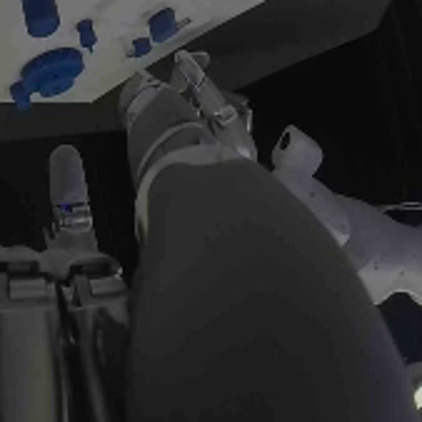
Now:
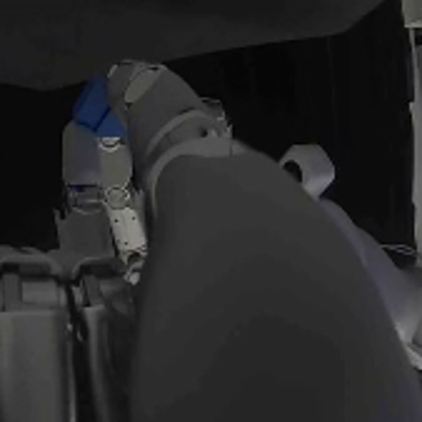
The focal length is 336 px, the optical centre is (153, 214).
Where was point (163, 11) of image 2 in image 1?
[227, 70]
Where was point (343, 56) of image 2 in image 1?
[413, 30]
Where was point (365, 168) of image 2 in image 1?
out of view
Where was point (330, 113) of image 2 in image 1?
[410, 88]
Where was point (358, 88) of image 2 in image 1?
out of view
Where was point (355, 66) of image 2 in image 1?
out of view
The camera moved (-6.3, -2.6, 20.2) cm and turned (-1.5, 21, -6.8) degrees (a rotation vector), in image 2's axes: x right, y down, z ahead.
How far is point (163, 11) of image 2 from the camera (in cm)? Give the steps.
Same point in image 1: (227, 70)
Lens distortion: too large to triangulate
Estimated depth ≈ 34.3 cm
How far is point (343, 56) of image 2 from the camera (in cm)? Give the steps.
Same point in image 1: (413, 30)
Lens distortion: too large to triangulate
Estimated depth ≈ 110.4 cm
